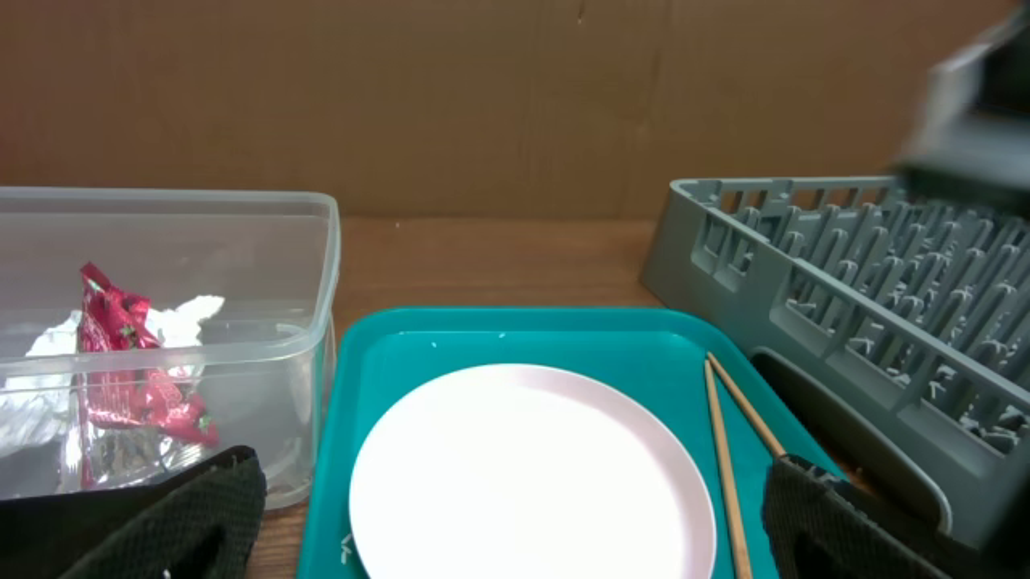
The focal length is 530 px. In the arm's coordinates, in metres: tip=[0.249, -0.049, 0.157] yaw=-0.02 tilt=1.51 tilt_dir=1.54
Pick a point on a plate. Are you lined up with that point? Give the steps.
Plate: at (531, 467)
Going straight down, the gripper lands: below the picture
Offset right in the picture ≈ 0.028 m
Offset up in the picture ≈ 0.146 m
Picture right, in the arm's axes = (cos(yaw), sin(yaw)) = (cos(-0.02), sin(-0.02)) = (1.000, -0.020)
Picture up, in the arm's axes = (-sin(yaw), cos(yaw)) = (0.020, 1.000)
Move = offset right × picture right + offset up × picture up = 0.028 × (1.000, -0.020) + 0.146 × (0.020, 1.000) = (0.031, 0.145) m
New position = tip + move = (0.249, -0.049) + (0.031, 0.145) = (0.280, 0.096) m
Length of the move = √(0.031² + 0.145²) = 0.148 m
Lined up (within 0.02 m)? 0.148 ≥ 0.02, so no
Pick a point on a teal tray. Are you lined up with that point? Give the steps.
Teal tray: at (684, 357)
Going straight down, the gripper lands: below the picture
Offset right in the picture ≈ 0.156 m
Offset up in the picture ≈ 0.272 m
Picture right, in the arm's axes = (cos(yaw), sin(yaw)) = (cos(-0.02), sin(-0.02)) = (1.000, -0.020)
Picture up, in the arm's axes = (-sin(yaw), cos(yaw)) = (0.020, 1.000)
Move = offset right × picture right + offset up × picture up = 0.156 × (1.000, -0.020) + 0.272 × (0.020, 1.000) = (0.161, 0.269) m
New position = tip + move = (0.249, -0.049) + (0.161, 0.269) = (0.410, 0.220) m
Length of the move = √(0.161² + 0.269²) = 0.313 m
Lined up (within 0.02 m)? 0.313 ≥ 0.02, so no
